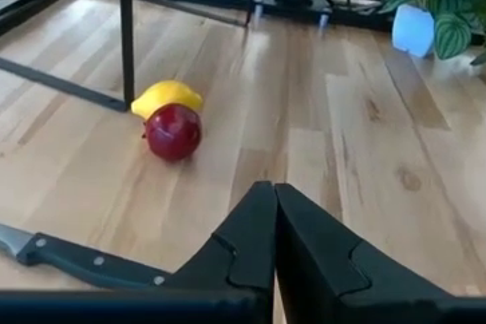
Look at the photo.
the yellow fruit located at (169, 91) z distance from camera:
401 millimeters
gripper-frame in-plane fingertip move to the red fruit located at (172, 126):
61 millimeters left, then 59 millimeters down
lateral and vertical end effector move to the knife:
91 millimeters left, then 108 millimeters down
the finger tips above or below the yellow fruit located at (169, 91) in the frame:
below
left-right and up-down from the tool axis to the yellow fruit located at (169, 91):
70 millimeters left, then 44 millimeters down
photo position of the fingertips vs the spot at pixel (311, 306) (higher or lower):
higher
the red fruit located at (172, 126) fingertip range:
254 millimeters
